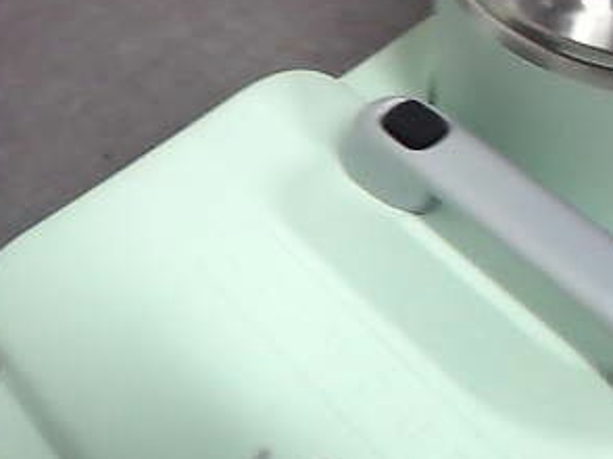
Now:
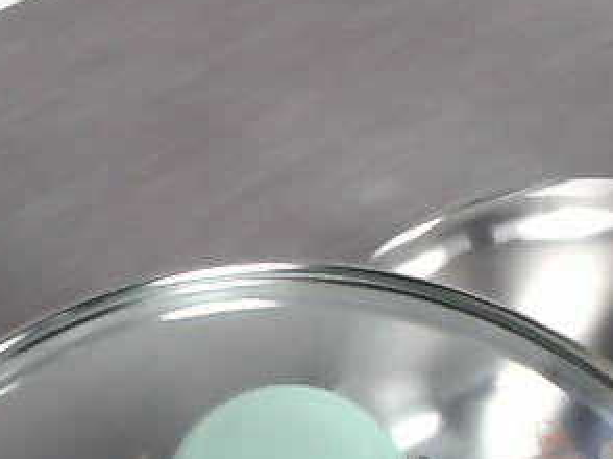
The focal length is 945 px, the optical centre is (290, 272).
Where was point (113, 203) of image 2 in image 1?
out of view
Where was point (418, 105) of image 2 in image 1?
out of view
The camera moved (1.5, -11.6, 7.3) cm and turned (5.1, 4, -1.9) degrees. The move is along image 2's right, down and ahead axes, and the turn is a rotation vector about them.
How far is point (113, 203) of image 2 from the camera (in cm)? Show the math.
Match in image 1: out of view, so can't triangulate
Depth ≈ 50.2 cm
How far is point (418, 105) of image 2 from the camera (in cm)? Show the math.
Match in image 1: out of view, so can't triangulate
Depth ≈ 54.5 cm
